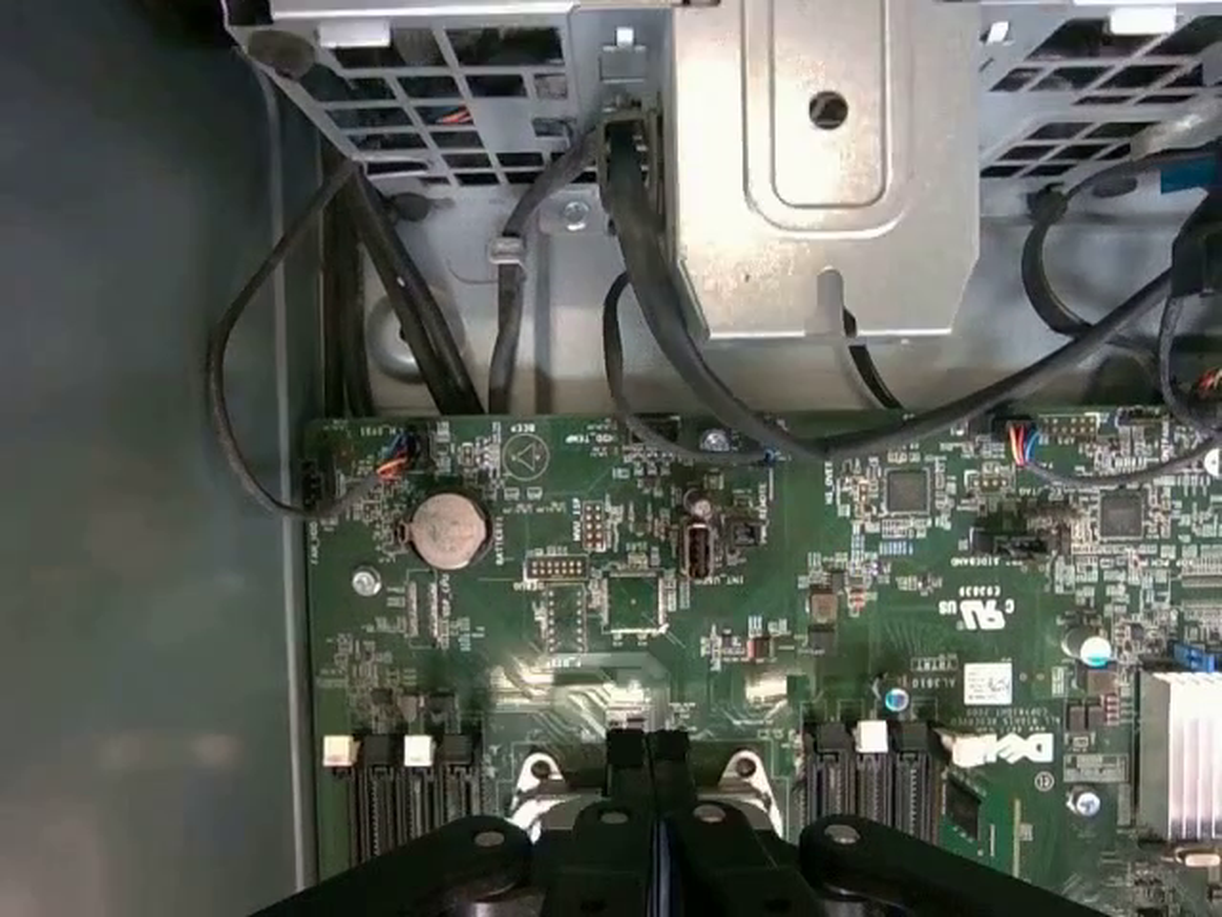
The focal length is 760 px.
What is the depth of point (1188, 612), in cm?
20.3
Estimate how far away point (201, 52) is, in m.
0.159
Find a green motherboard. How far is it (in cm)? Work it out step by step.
Location: (554, 583)
Edge pixels: (310, 639), (1144, 670)
Size in the image = sqrt((1144 - 310)^2 + (670 - 639)^2) = 835 px
Real size ≈ 22.7 cm
Distance = focal length * real size / size in the image = 760 * 22.7 / 835 = 20.7 cm
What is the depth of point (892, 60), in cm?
11.9
